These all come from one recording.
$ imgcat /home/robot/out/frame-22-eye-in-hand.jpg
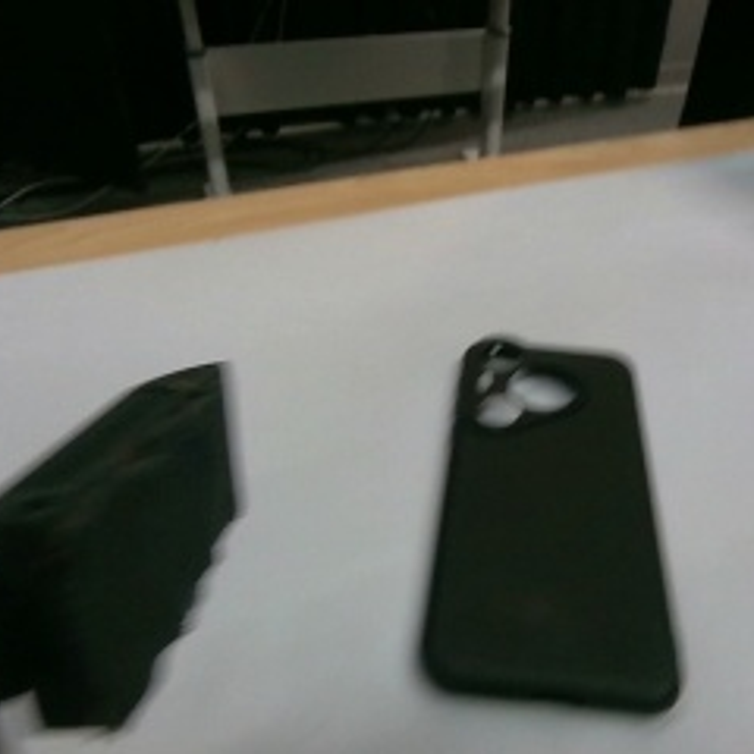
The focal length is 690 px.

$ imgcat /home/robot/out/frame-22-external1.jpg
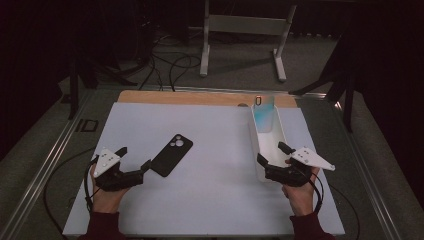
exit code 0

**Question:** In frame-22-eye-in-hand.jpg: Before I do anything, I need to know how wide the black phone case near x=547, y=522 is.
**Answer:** 2.9 in

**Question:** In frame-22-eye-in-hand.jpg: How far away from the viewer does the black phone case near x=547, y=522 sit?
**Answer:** 9.3 in

